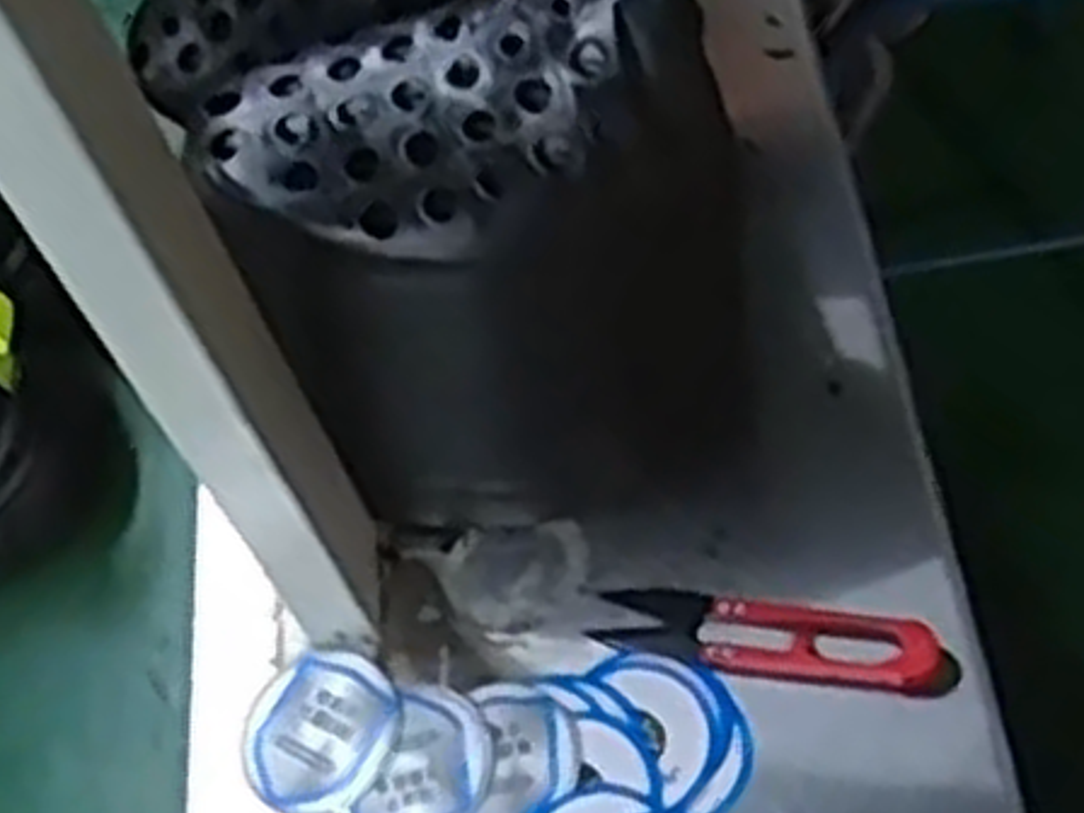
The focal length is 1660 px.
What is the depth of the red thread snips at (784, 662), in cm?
49.6
